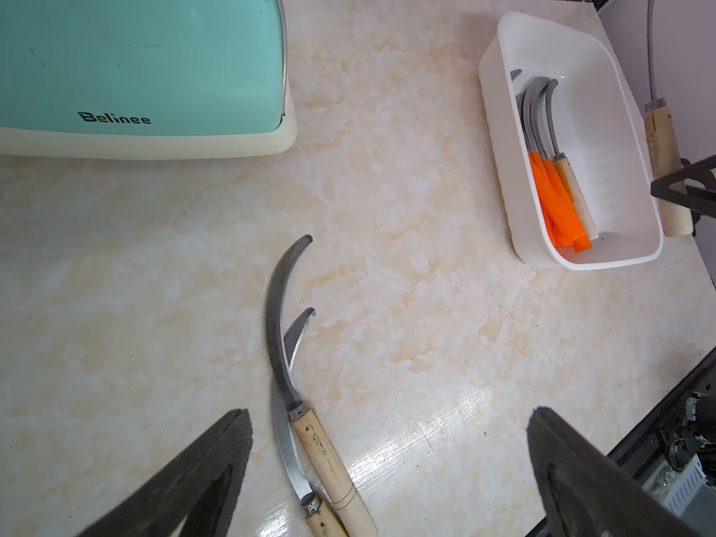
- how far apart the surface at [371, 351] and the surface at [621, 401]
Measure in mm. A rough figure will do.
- approx 396 millimeters
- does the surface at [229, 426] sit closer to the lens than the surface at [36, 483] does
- Yes.
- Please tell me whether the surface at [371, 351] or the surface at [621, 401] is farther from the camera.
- The surface at [621, 401].
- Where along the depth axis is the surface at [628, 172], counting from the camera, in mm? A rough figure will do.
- Depth: 437 millimeters.
